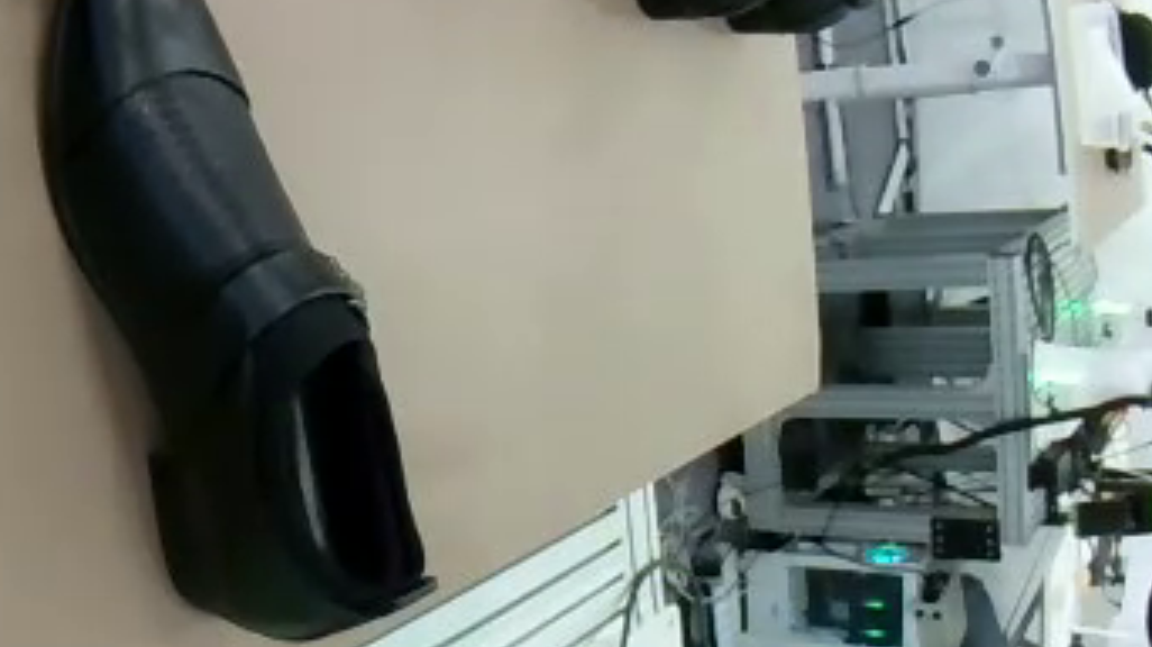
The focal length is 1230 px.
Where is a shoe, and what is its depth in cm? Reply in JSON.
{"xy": [227, 301], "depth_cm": 39.7}
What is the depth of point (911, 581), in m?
2.679
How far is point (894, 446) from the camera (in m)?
2.743
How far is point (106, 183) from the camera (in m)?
0.402
